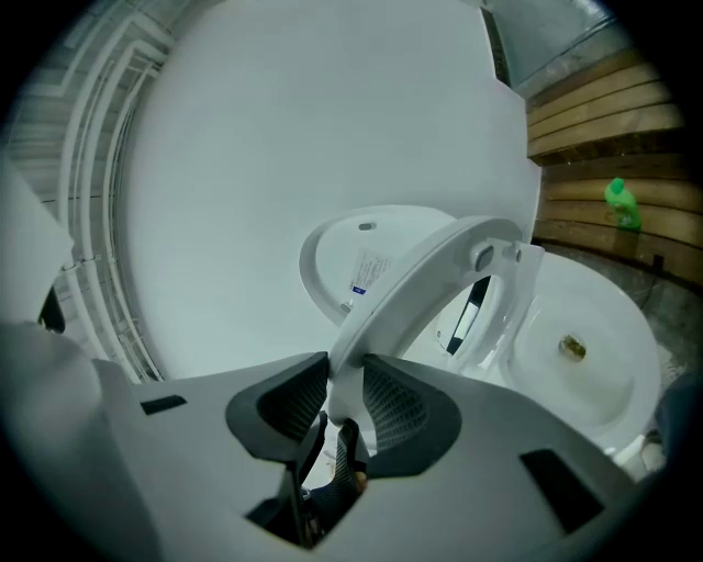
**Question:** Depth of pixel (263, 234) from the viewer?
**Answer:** From the viewpoint of this photo, pixel (263, 234) is 53.1cm away.

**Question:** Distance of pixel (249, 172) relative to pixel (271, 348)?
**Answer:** Pixel (271, 348) and pixel (249, 172) sit about 69.8cm from each other.

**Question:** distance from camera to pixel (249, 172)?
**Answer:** The range from the camera to pixel (249, 172) is 47.6cm.

